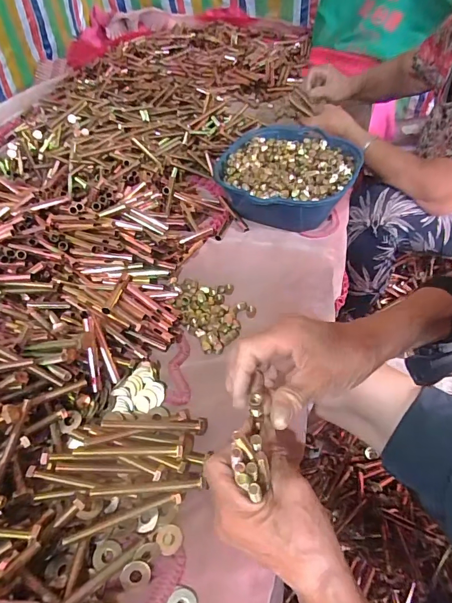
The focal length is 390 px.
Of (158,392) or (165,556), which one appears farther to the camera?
(158,392)

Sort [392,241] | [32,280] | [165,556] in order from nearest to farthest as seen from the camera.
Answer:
[165,556] → [32,280] → [392,241]

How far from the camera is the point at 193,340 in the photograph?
50.1cm

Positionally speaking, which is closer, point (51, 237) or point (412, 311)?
point (412, 311)

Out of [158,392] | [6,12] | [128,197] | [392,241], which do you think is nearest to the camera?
[158,392]

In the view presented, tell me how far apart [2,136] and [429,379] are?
0.98 metres

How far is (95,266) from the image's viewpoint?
0.55m

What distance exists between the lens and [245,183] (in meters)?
0.62

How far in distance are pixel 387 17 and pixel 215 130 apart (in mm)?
709

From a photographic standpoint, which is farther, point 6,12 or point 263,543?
point 6,12

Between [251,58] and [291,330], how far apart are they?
101.7cm

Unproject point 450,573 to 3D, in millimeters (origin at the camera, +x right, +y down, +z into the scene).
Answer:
(342, 415, 593)

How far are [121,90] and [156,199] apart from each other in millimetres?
580

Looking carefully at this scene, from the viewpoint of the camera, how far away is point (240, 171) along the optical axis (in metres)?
0.64

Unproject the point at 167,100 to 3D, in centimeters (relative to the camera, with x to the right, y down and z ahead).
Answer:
(-14.3, -49.3, 95.2)

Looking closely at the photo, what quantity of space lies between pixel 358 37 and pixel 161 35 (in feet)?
1.96

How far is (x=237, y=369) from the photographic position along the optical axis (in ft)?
1.07

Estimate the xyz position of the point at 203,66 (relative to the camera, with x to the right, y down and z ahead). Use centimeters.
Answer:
(-6.6, -68.3, 113.0)

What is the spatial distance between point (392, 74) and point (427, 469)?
839mm

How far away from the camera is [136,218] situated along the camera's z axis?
585 millimetres

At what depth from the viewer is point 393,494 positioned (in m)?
0.66

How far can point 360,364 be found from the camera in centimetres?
32.8

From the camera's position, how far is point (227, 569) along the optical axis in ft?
1.09
